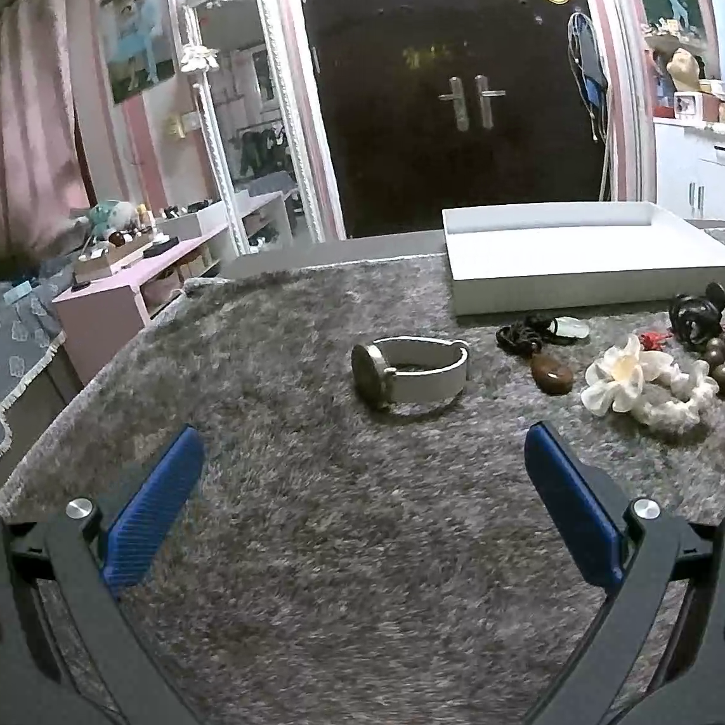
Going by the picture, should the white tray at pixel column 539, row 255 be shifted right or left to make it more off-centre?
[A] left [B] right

[B]

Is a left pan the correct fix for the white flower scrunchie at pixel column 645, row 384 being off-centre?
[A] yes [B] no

[B]

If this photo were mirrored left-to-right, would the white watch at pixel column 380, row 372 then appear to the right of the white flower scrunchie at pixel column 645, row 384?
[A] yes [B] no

[A]

